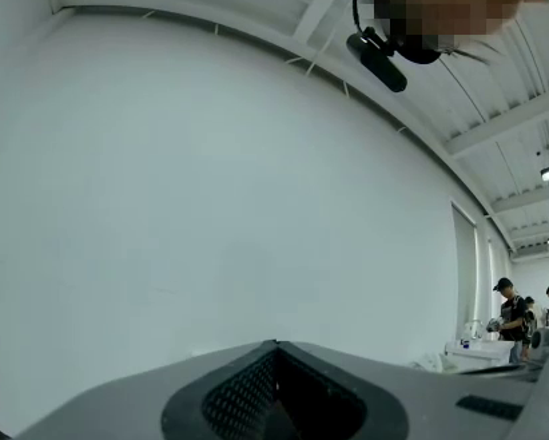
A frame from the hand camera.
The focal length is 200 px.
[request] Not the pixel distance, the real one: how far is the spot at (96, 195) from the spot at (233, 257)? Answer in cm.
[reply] It comes to 63 centimeters.
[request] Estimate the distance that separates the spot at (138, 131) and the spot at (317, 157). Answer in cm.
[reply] Best guess: 96 centimeters.
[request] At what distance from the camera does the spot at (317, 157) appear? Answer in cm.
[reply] Around 118 centimeters.
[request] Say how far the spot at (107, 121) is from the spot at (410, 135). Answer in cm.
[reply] Around 251 centimeters, point to point.
